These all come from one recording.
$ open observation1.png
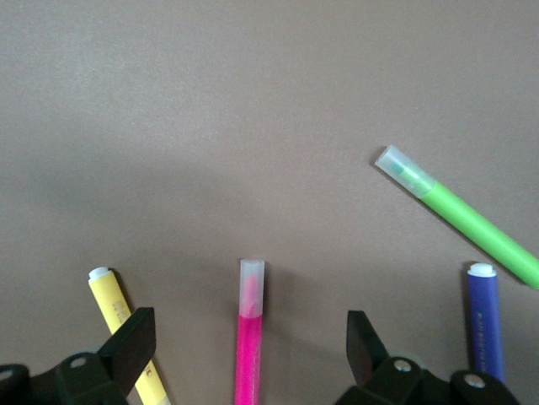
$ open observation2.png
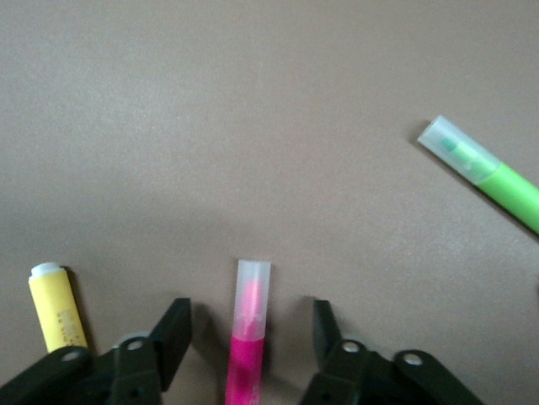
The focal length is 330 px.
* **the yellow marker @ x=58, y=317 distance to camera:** 6 inches
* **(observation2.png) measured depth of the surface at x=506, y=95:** 6 inches
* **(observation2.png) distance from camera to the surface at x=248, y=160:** 7 inches
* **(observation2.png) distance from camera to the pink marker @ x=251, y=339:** 6 inches
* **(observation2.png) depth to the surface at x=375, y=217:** 6 inches
